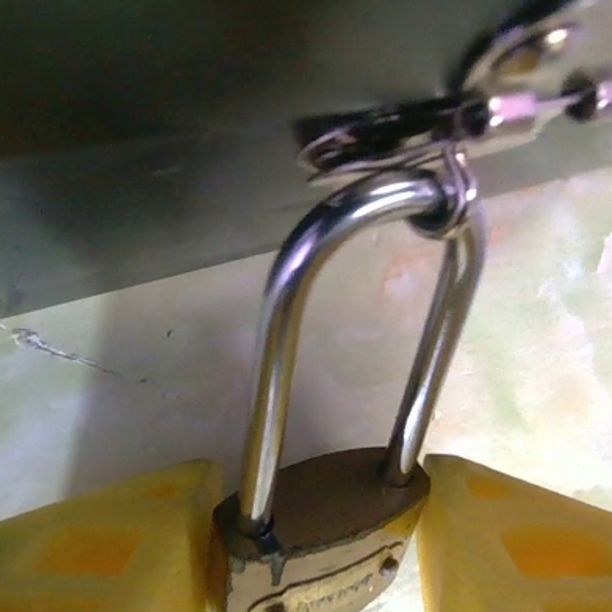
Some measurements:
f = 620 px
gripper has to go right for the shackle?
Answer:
Yes.
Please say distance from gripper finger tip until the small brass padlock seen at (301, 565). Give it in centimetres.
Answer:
2.3cm.
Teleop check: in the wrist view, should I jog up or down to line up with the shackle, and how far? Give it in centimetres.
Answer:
Up by 5.0cm.
